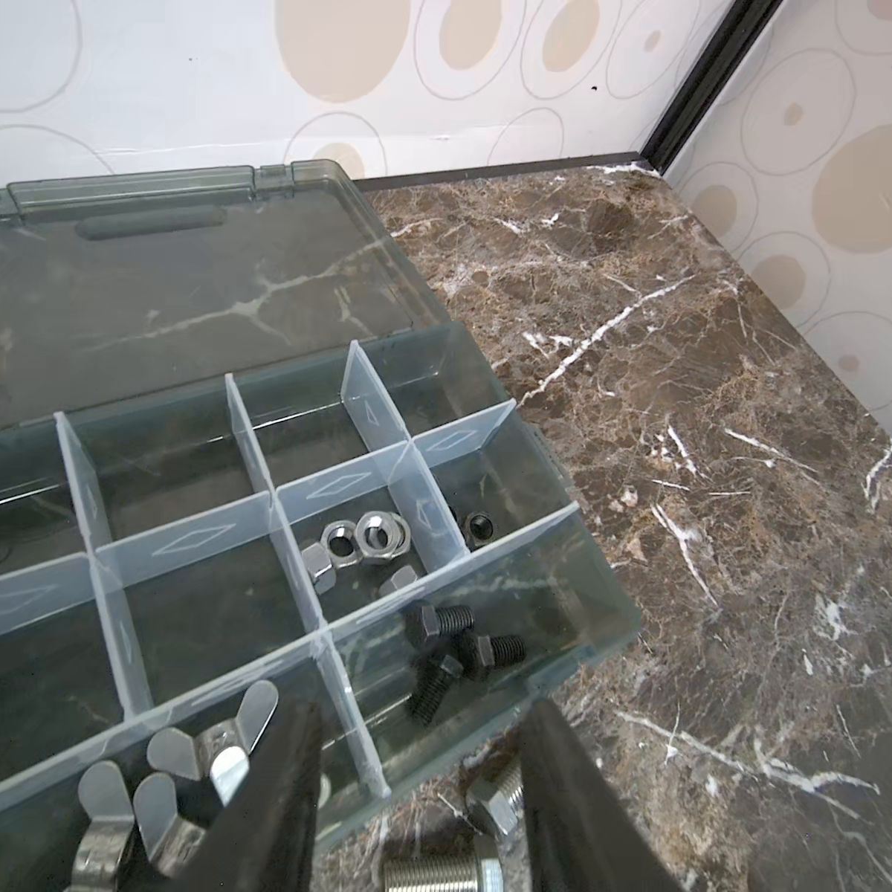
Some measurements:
lateral delta fingertips to the box lid at (52, 295)
Left: 22.7cm
Is the separation between the silver nut at (320, 552) and the tool tip below 9cm?
No
Along the tool's pointing axis, how far past the tip is the pale divider at (122, 642)?
8.0cm
What direction, left or right, puts the gripper in line with the grey translucent plastic organiser box at (52, 571)?
Left
is the pale divider at (122, 642) more right than the gripper fingers
No
How far to go forward till I'm level with the box lid at (52, 295)?
25.2cm
